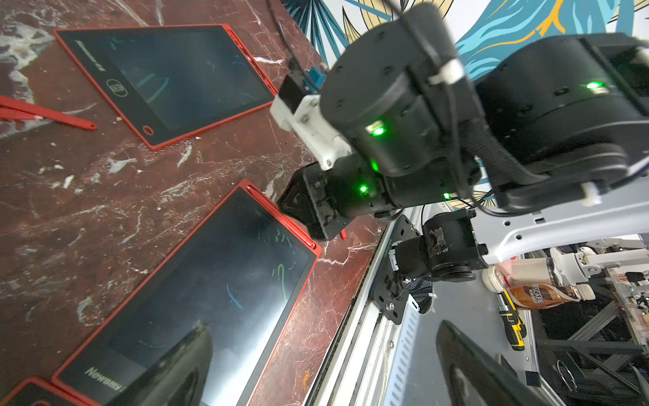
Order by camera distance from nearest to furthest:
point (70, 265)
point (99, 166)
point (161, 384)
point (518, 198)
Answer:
point (161, 384) → point (518, 198) → point (70, 265) → point (99, 166)

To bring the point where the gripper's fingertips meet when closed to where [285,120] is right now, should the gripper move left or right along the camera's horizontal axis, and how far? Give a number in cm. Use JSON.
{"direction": "left", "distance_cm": 3.8}

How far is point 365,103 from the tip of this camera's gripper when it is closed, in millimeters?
99

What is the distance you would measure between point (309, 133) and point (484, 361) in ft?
0.63

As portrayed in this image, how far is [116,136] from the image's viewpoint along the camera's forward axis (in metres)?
0.23

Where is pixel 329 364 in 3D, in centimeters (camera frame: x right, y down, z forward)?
(0.7, 19.2, 28.7)

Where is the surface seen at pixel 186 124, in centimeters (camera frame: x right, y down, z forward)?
(-16.9, -8.9, 27.9)

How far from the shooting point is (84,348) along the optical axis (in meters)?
0.17

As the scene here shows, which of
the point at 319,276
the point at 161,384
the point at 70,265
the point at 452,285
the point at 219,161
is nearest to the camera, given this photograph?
the point at 161,384

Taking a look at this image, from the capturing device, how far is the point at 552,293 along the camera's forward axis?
22.58 inches

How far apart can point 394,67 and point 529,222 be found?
27.8 cm

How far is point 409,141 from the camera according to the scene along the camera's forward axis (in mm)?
121

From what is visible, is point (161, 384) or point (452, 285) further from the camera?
point (452, 285)

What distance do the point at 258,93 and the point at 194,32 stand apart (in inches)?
4.52

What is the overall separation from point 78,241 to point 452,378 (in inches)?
10.98

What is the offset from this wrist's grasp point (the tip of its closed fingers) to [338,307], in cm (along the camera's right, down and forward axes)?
(2.0, 8.9, 22.7)

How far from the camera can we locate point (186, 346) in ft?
0.26

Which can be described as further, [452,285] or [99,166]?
[452,285]

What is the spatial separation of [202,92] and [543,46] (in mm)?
344

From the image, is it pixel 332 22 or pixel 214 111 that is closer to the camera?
pixel 214 111

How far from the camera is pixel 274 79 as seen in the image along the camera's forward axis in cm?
40.9

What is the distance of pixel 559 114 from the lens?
0.384 ft

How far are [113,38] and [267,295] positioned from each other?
0.33 metres

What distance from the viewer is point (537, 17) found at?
1.273 feet

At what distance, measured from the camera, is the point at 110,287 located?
19.4 cm

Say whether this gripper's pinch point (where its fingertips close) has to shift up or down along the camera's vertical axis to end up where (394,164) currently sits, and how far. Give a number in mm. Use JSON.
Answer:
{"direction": "up", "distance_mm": 71}

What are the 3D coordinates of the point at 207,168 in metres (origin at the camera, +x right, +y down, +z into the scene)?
(-0.143, -0.038, 0.279)
